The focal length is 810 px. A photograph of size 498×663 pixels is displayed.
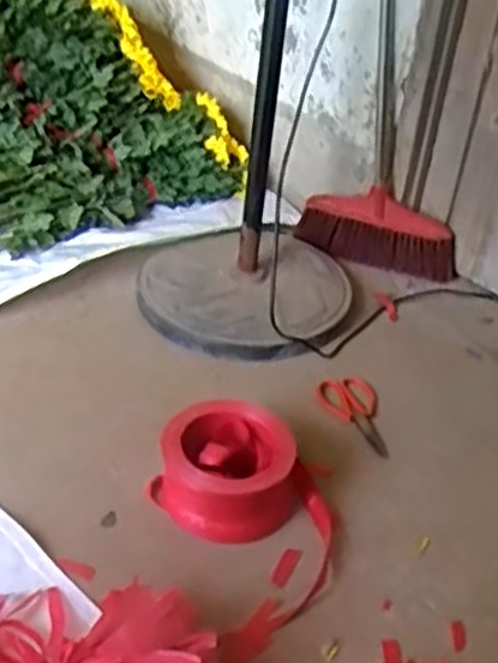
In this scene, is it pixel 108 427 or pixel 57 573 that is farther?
pixel 108 427

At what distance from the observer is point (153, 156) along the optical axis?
188.4cm

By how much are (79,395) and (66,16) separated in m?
0.99

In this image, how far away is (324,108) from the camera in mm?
1765

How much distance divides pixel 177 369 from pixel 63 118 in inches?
29.83

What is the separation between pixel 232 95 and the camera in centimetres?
202.5

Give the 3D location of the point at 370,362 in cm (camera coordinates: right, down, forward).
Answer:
(22.1, 5.9, 149.6)

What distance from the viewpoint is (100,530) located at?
113.8 cm

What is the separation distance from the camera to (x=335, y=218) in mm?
1796

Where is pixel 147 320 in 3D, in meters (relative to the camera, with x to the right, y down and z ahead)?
(-0.188, -0.018, 1.487)

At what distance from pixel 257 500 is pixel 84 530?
25.2 cm

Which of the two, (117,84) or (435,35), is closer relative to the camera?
(435,35)

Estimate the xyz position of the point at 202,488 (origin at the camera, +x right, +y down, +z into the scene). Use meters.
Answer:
(-0.065, 0.220, 1.115)

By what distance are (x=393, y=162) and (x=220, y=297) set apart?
1.656 feet

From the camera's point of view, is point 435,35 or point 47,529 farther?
point 435,35

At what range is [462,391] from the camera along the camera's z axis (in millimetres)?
1456

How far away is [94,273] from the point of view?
1574mm

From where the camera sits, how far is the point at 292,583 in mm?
1083

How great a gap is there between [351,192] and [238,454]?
0.88 metres

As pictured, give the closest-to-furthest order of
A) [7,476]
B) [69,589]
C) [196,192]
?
[69,589] → [7,476] → [196,192]

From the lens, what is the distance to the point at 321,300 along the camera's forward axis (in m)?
1.60

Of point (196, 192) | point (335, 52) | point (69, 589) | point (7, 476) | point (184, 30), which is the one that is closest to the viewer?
point (69, 589)

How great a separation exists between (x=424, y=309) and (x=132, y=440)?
0.70 m
